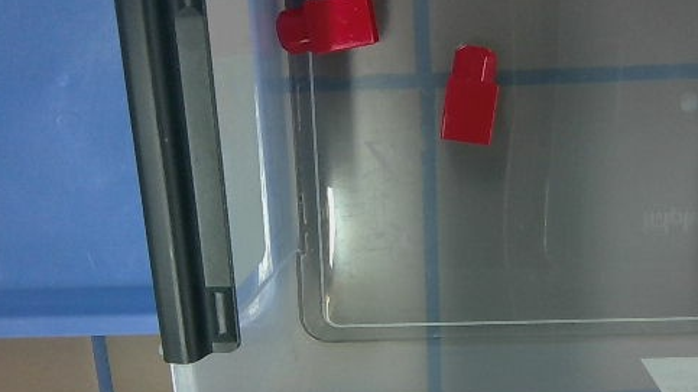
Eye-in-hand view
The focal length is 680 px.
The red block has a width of 3.2 cm.
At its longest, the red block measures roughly 5.9 cm.
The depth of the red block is 41.2 cm.
